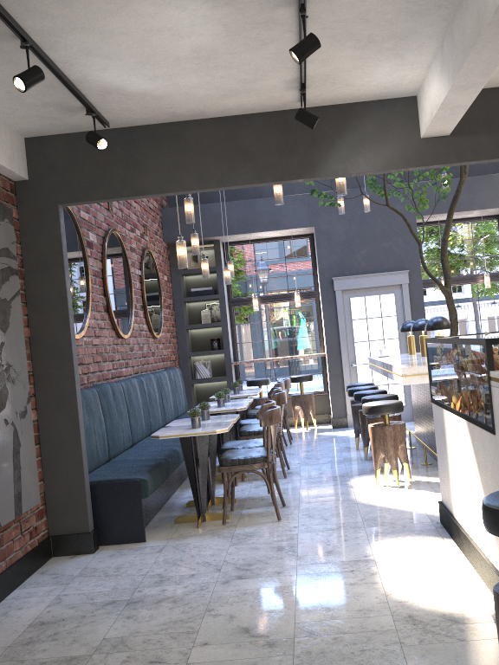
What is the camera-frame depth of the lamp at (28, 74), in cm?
377.9
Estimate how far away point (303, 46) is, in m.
3.689
